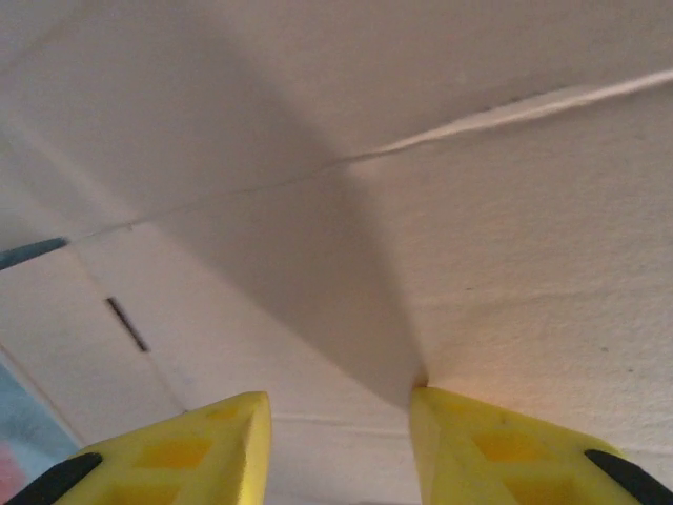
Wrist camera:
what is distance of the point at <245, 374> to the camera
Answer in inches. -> Around 4.4 inches
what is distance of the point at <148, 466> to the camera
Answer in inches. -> Around 2.5 inches
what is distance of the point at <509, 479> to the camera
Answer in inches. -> Around 2.3 inches
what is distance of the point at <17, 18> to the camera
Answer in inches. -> Around 3.1 inches
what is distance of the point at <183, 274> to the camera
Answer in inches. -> Around 3.9 inches
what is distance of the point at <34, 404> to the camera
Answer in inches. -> Around 7.1 inches
